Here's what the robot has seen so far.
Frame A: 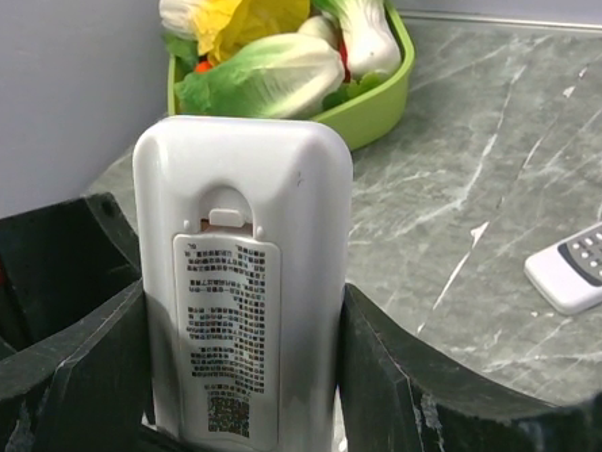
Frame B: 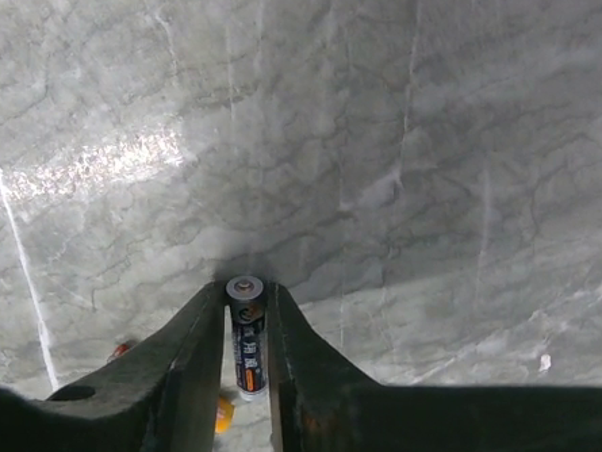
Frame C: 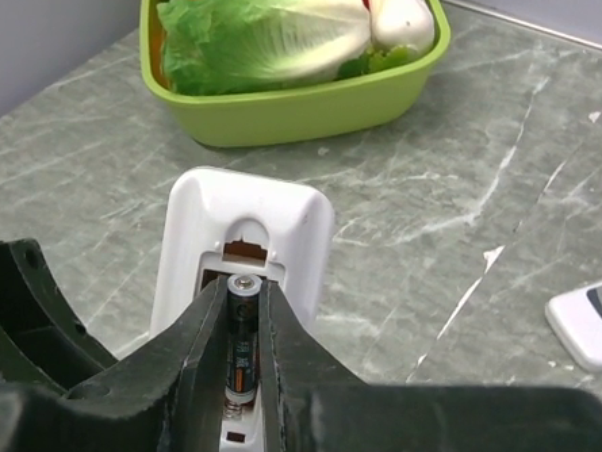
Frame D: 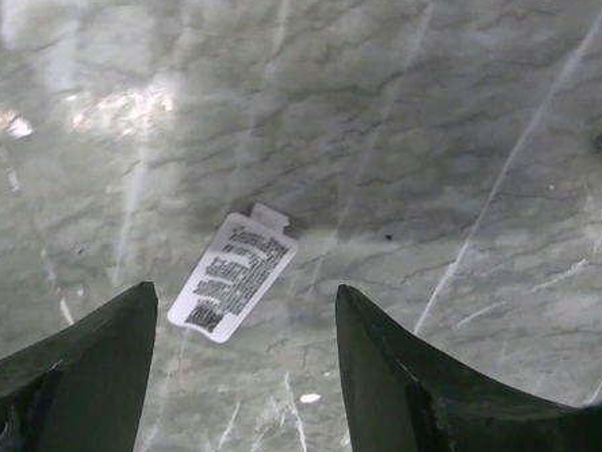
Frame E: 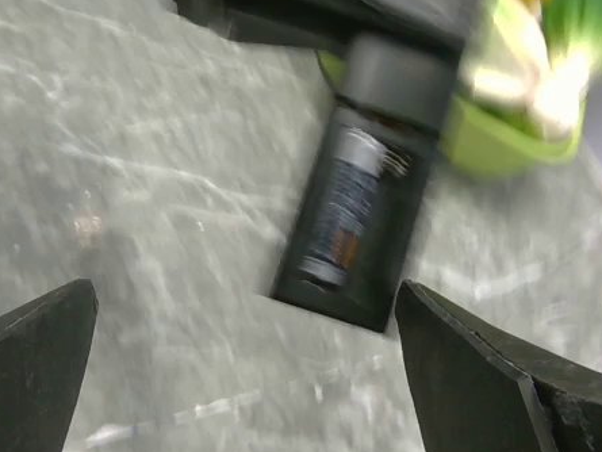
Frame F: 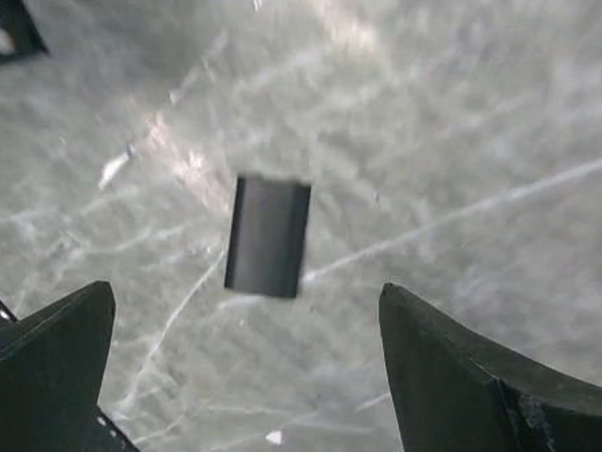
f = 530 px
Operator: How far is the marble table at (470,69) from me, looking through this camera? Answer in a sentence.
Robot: The camera depth at the marble table at (470,69) is 26.1 centimetres.
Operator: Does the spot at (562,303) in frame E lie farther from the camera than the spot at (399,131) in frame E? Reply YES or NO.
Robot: YES
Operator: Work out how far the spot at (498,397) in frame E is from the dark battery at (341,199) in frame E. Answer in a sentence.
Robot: The distance separating the spot at (498,397) in frame E and the dark battery at (341,199) in frame E is roughly 7.7 centimetres.
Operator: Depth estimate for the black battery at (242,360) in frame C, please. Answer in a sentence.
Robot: The estimated depth of the black battery at (242,360) in frame C from the camera is 15.1 centimetres.
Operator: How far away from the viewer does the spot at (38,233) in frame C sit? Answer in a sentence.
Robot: The z-distance from the camera to the spot at (38,233) in frame C is 46.1 centimetres.
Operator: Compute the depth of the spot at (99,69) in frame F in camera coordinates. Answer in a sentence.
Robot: From where the picture was taken, the spot at (99,69) in frame F is about 29.0 centimetres away.
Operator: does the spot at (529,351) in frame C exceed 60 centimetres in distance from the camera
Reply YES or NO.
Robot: NO
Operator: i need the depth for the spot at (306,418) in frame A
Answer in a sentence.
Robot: From where the picture was taken, the spot at (306,418) in frame A is about 12.8 centimetres away.
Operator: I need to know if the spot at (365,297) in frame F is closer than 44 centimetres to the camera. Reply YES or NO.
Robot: YES
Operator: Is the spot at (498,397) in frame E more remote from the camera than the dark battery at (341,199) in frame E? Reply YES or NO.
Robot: NO
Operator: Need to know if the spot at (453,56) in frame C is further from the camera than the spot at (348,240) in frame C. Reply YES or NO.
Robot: YES
